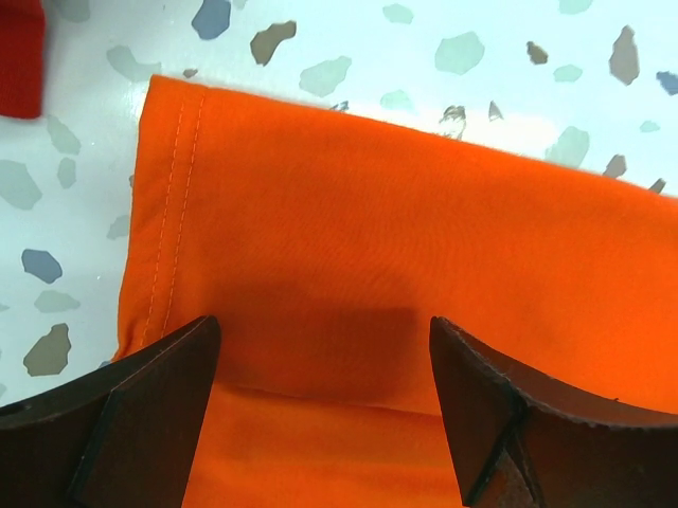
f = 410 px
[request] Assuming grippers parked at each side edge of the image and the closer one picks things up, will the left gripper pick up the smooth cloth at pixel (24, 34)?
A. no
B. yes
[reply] B.
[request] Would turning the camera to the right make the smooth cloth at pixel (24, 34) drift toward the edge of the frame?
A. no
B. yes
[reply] B.
